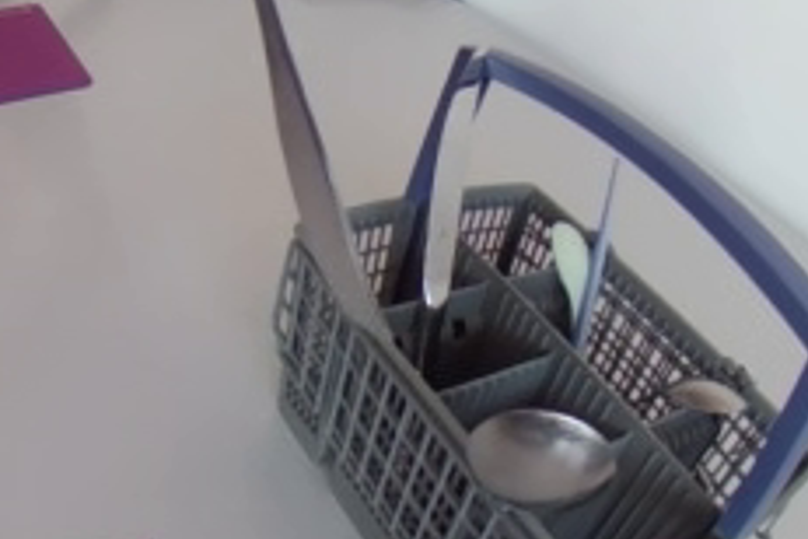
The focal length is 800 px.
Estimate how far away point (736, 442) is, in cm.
34.7
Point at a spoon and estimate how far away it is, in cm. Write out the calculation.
Position in the image: (540, 456)
Edge pixels: (543, 411), (543, 505)
Span in pixels = 505 - 411 = 94 px
Actual span: about 2.8 cm
Depth = focal length * actual span / span in pixels = 800 * 2.8 / 94 = 23.8 cm
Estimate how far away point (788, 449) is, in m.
0.243
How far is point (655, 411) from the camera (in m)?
0.365
